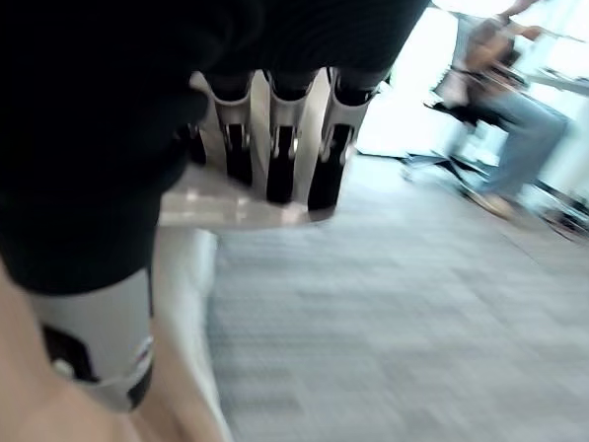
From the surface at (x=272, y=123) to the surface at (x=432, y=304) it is 45 inches.
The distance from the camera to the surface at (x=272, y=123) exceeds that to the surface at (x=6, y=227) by 3 inches.
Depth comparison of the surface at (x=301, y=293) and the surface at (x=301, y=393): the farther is the surface at (x=301, y=293).
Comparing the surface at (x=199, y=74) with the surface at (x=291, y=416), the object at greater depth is the surface at (x=291, y=416).
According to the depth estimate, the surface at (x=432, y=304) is 43 inches from the camera.
